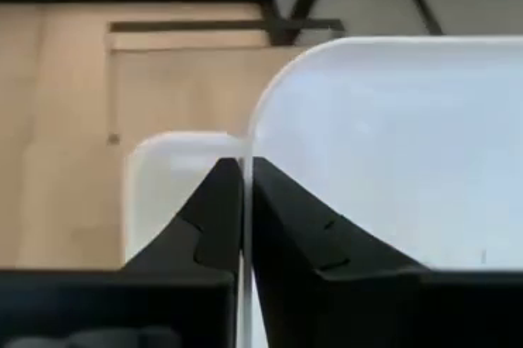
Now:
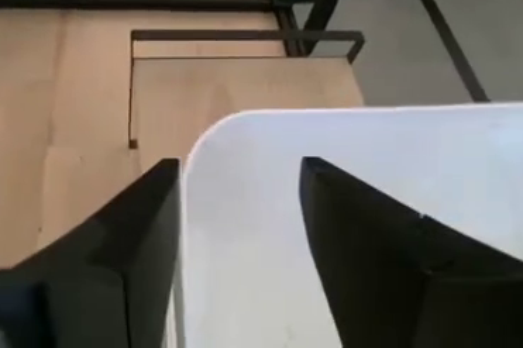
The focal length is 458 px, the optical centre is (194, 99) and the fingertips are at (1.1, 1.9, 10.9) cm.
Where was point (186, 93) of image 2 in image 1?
[166, 86]
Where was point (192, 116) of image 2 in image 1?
[171, 109]
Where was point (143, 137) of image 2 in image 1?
[121, 131]
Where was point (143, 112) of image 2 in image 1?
[122, 106]
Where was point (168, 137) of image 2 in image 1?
[146, 132]
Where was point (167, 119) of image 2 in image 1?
[145, 113]
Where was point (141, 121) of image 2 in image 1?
[120, 116]
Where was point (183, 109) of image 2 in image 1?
[163, 102]
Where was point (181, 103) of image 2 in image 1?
[160, 96]
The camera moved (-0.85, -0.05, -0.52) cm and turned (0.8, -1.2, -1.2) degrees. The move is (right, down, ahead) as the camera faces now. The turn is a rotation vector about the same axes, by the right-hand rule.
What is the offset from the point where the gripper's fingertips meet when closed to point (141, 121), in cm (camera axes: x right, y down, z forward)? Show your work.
In image 1: (120, 116)
Lens distortion: small
Corrected for the turn = (120, 116) rotated by (-0.8, 1.2, 1.2) degrees = (129, 121)
Shift in x = 129 − 141 = -12 px
Pixels from centre = 129 − 194 = -65 px
Depth = (focal length × move right − pixels from centre × move ahead) ÷ shift = (458 × (-0.85) − (-65) × (-0.52)) ÷ (-12) = (-389.3 − 33.8) ÷ (-12) = -423.1 ÷ (-12) = 35.3 cm
Right of the camera = (x − centre x) × depth ÷ focal length = (141 − 194) × 35.3 ÷ 458 = -4.1 cm
Down from the camera = (y − centre y) × depth ÷ focal length = (121 − 99) × 35.3 ÷ 458 = 1.7 cm
From the fingertips = (right, down, depth) − fingertips = (-4.1, 1.7, 35.3) − (1.1, 1.9, 10.9) = (-5.2, -0.2, 24.4) cm
If I closed now, would that point be between the fingertips? no
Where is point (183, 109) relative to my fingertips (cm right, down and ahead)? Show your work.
In image 1: (163, 102)
Lens distortion: small
Corrected for the turn = (163, 102) rotated by (-0.8, 1.2, 1.2) degrees = (172, 108)
Shift in x = 172 − 183 = -11 px
Pixels from centre = 172 − 194 = -22 px
Depth = (focal length × move right − pixels from centre × move ahead) ÷ shift = (458 × (-0.85) − (-22) × (-0.52)) ÷ (-11) = (-389.3 − 11.44) ÷ (-11) = -400.74 ÷ (-11) = 36.4 cm
Right of the camera = (x − centre x) × depth ÷ focal length = (183 − 194) × 36.4 ÷ 458 = -0.9 cm
Down from the camera = (y − centre y) × depth ÷ focal length = (109 − 99) × 36.4 ÷ 458 = 0.8 cm
From the fingertips = (right, down, depth) − fingertips = (-0.9, 0.8, 36.4) − (1.1, 1.9, 10.9) = (-2.0, -1.1, 25.5) cm
If I closed now, would that point be between the fingertips? no
